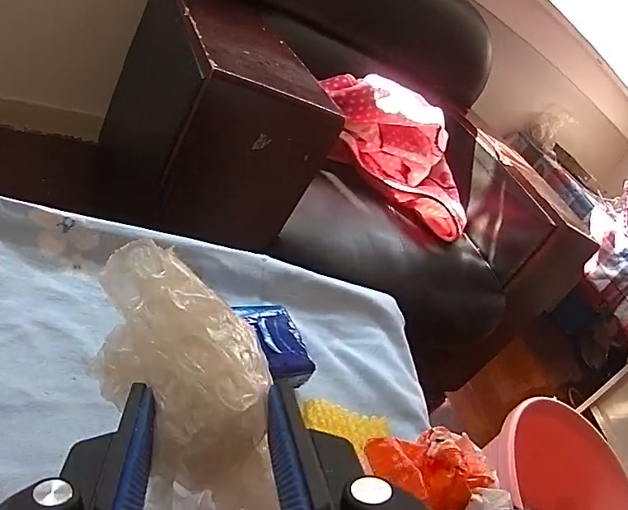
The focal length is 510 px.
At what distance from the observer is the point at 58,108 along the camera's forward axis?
1.17 m

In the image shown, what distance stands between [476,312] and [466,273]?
78 millimetres

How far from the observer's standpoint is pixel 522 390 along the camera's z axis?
4.896ft

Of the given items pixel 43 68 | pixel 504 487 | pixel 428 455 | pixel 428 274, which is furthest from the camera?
pixel 43 68

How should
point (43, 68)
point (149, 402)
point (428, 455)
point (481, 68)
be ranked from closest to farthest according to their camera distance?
1. point (149, 402)
2. point (428, 455)
3. point (43, 68)
4. point (481, 68)

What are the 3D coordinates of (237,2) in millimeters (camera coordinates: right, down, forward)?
(-133, -507, 922)

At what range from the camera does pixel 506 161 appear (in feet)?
3.49

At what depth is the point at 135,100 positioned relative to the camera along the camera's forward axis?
0.86m

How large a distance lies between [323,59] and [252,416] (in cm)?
102.7

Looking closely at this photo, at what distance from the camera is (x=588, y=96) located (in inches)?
70.22

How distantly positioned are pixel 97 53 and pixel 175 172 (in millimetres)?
755

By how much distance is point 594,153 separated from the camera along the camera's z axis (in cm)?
205.3

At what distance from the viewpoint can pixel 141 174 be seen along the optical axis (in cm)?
68.0

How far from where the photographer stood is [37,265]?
28.3 centimetres

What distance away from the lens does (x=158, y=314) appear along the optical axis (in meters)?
0.12

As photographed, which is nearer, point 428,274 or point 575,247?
point 428,274

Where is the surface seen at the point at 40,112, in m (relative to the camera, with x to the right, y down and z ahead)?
(-0.698, -0.385, 1.154)

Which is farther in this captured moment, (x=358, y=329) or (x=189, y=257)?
(x=358, y=329)

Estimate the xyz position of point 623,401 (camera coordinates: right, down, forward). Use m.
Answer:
(1.040, 0.453, 1.398)

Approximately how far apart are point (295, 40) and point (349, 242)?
480 mm

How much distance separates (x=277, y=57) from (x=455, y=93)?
73.2 cm

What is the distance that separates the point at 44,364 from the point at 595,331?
91.54 inches
